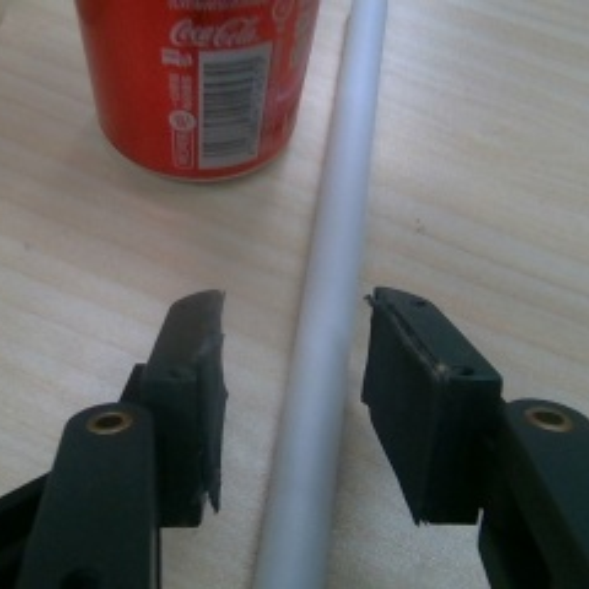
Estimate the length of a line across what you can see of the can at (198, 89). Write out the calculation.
Physical span ~ 5.0 cm
Opposite edges: (94, 89), (300, 89)
Span in pixels = 300 - 94 = 206 px
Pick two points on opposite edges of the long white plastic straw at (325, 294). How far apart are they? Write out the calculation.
Physical span ~ 1.4 cm
Opposite edges: (302, 292), (358, 299)
Span in pixels = sqrt((358 - 302)**2 + (299 - 292)**2) = 56 px
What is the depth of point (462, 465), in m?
0.072
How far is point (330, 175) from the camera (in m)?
0.150
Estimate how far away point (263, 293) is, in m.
0.133
